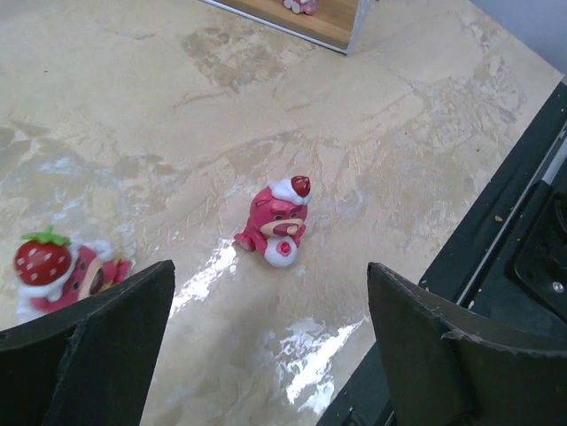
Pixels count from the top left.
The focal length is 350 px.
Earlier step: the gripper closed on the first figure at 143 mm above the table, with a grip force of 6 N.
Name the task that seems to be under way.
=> Picking up small toy figures
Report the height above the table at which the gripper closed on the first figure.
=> 143 mm
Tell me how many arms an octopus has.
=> An octopus has eight arms.
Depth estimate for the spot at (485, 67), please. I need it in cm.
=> about 41 cm
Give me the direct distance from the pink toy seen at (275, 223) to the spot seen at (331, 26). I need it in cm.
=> about 25 cm
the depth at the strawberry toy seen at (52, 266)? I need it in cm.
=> about 15 cm
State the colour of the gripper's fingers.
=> The gripper's fingers are black.
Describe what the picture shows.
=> Two black gripper fingers reach over a shiny beige marbled surface with small pink figures on it, and part of a wooden tray or shelf holding another pink item is at the top.
